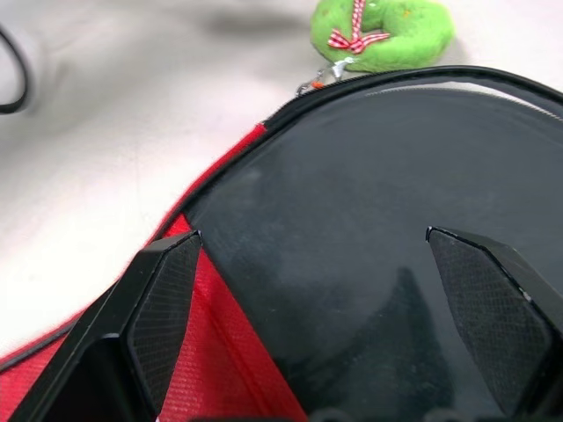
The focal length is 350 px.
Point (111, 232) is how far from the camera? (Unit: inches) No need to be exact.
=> Point (111, 232) sits about 6 in away.
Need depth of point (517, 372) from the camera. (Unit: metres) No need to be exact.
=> Maybe 0.07 m.
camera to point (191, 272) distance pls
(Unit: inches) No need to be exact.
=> I'd say 4 in.
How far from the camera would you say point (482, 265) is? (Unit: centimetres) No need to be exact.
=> Somewhere near 8 cm.
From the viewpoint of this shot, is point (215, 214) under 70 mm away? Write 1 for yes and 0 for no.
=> 0
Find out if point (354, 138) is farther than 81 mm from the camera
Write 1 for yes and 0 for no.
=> 1
